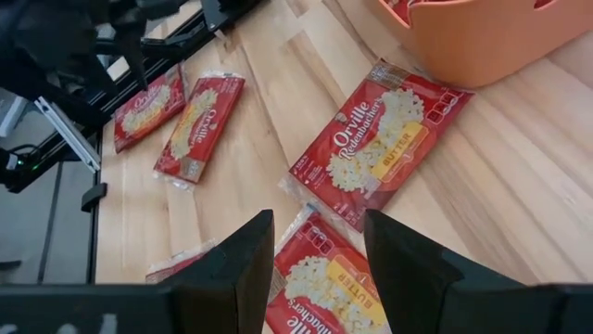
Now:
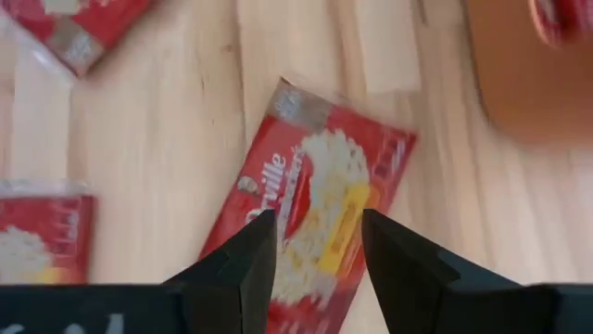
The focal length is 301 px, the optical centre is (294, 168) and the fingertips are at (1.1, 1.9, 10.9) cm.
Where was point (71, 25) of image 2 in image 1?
[187, 159]
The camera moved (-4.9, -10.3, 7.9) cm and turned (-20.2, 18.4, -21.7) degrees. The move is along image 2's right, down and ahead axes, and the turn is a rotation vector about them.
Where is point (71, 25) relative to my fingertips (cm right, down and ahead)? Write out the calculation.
In image 1: (187, 159)
Lens distortion: small
With the camera's turn undone = (187, 159) rotated by (20.2, -18.4, 21.7) degrees = (79, -42)
Disparity in y = -42 - 25 = -67 px
Pixels from centre = -42 - 168 = -210 px
Depth = (focal length * move down - pixels from centre * move ahead) / disparity = (301 * (-10.3) - (-210) * 7.9) / (-67) = (-3100.3 - (-1659)) / (-67) = -1441.3 / (-67) = 21.5 cm
Right of the camera: about -16.1 cm
Down from the camera: about -10.4 cm
Offset = (right, down, depth) - fingertips = (-16.1, -10.4, 21.5) - (1.1, 1.9, 10.9) = (-17.2, -12.3, 10.6) cm
Between the fingers? no
